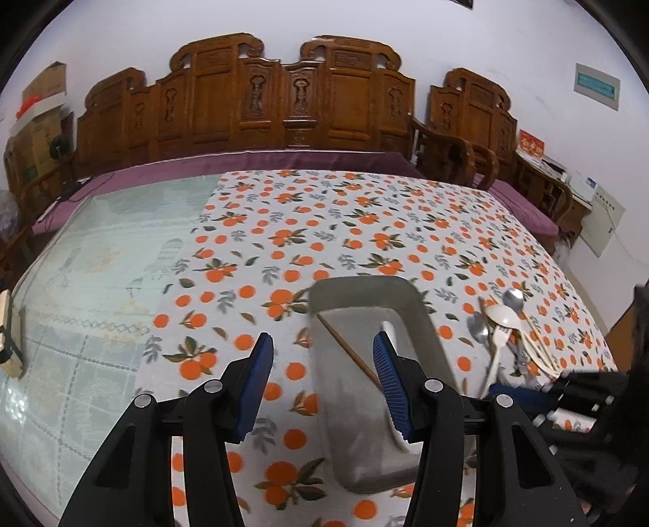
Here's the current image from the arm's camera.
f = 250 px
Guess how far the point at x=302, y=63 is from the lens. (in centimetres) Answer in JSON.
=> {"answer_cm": 90.1}
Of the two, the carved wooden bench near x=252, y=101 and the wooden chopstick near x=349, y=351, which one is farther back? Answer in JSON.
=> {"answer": "carved wooden bench"}
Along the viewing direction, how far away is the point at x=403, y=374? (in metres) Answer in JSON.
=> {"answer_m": 0.088}
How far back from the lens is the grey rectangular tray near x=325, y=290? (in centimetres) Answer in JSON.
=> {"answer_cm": 27.1}
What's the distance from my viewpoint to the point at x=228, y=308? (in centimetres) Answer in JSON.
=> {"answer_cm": 29.0}
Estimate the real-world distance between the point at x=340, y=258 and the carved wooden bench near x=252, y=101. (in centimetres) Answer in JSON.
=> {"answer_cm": 110.5}
